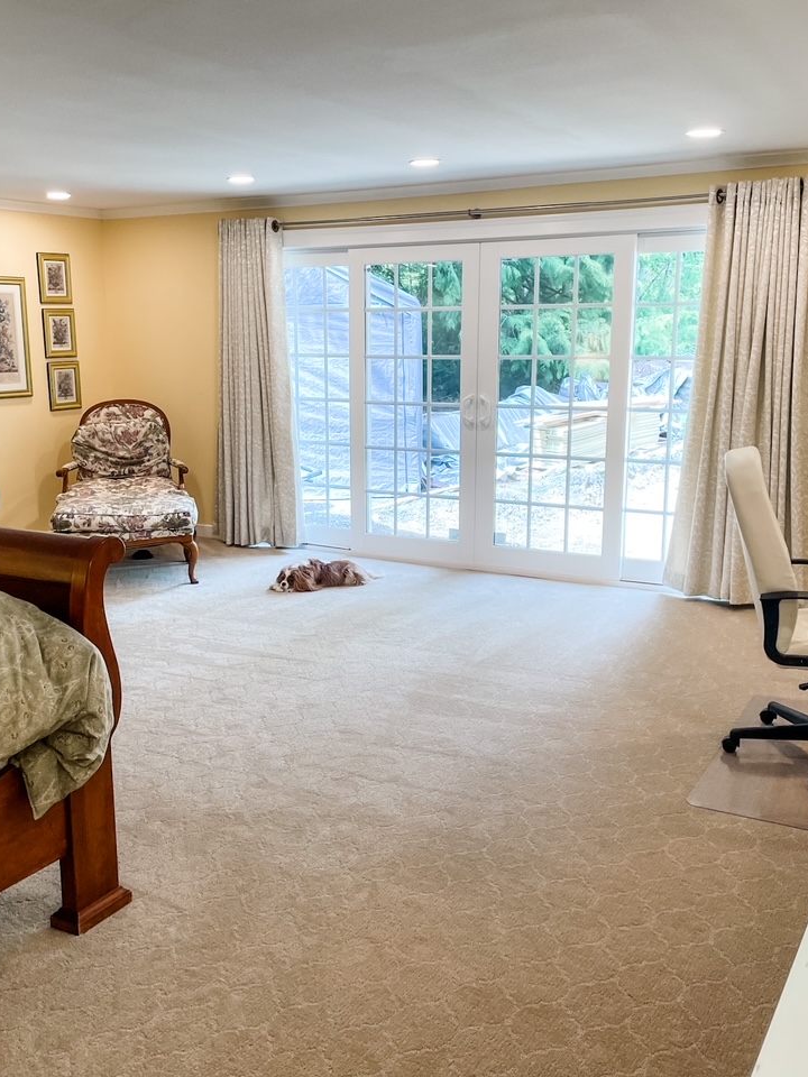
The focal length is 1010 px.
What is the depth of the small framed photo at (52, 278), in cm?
684.0
